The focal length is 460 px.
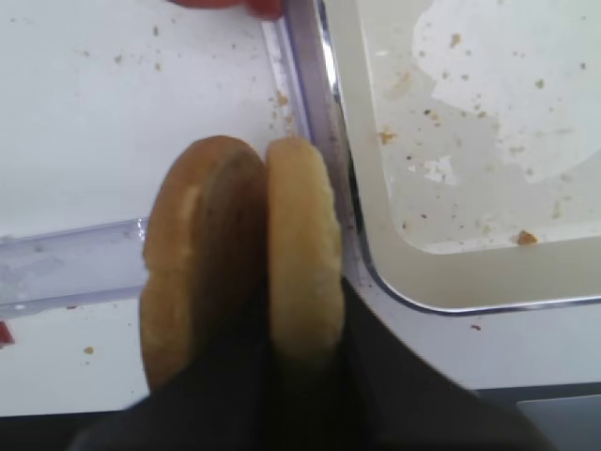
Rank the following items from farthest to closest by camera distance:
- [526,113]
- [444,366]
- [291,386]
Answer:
[444,366] → [526,113] → [291,386]

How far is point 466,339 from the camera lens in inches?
7.56

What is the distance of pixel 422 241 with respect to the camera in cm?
17.4

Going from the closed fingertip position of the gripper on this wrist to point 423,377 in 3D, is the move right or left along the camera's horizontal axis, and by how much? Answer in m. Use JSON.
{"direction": "right", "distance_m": 0.018}

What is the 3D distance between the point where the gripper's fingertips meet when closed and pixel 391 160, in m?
0.068

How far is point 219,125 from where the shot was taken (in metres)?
0.170

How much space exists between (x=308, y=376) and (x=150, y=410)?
3.3 cm

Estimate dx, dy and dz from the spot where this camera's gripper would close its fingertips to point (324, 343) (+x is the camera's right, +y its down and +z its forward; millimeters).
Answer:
(3, -2, -36)

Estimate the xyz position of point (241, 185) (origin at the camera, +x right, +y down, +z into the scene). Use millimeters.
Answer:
(-17, -5, 127)

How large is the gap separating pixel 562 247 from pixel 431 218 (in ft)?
0.151

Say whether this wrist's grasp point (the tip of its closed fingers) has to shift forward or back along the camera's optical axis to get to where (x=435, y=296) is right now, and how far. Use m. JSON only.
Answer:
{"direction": "forward", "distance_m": 0.039}

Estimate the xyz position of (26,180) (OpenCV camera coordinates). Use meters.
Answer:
(-0.112, -0.009, 0.190)

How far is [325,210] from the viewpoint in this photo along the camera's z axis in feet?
0.295

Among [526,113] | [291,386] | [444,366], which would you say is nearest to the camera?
[291,386]

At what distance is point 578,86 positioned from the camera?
0.147 m

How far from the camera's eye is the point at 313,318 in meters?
0.084

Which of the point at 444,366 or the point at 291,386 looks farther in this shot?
the point at 444,366

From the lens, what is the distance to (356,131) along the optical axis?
0.522 feet

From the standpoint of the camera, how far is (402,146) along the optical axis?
0.531ft

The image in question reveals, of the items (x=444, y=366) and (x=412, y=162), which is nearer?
(x=412, y=162)

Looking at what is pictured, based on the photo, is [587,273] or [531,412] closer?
[587,273]

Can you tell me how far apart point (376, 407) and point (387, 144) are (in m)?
0.113

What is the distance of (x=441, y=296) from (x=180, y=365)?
9.8 centimetres

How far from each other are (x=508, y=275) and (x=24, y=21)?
0.193 metres

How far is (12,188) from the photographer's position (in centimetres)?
19.2

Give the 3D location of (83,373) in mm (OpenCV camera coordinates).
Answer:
(-108, 84, 229)

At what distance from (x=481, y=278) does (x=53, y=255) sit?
0.176 m
